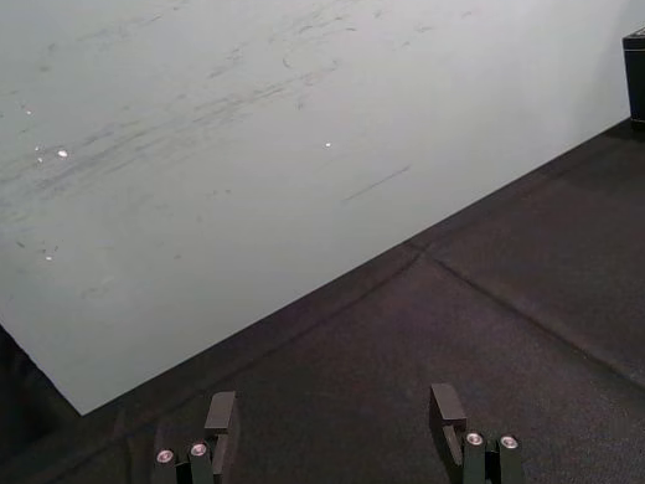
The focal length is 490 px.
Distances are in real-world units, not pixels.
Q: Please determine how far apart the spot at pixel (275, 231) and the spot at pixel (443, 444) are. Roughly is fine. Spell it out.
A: twenty-two inches
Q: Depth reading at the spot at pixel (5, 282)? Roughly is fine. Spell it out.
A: twenty-five inches
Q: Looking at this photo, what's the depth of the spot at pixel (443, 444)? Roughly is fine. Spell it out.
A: six inches
